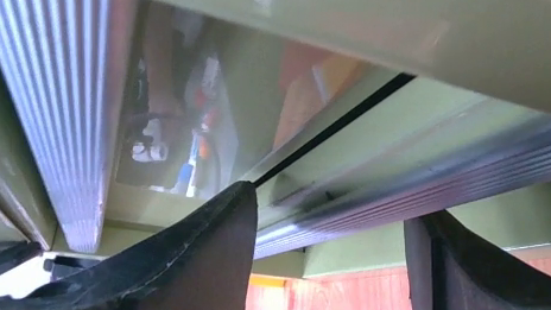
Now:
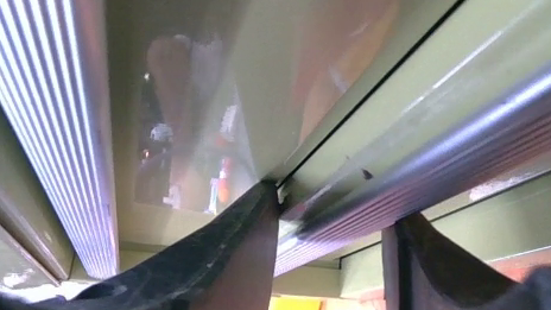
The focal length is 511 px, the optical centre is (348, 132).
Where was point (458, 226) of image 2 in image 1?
hidden
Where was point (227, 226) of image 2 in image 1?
on the gripper
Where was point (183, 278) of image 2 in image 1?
on the gripper
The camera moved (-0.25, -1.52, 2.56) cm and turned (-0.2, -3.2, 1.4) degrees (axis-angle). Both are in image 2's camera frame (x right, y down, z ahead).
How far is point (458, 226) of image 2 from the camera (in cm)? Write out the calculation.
In image 1: hidden, so can't triangulate
Depth ≈ 18.4 cm
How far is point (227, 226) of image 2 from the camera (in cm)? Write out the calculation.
In image 1: it moves with the camera, so can't triangulate
Depth ≈ 10.5 cm
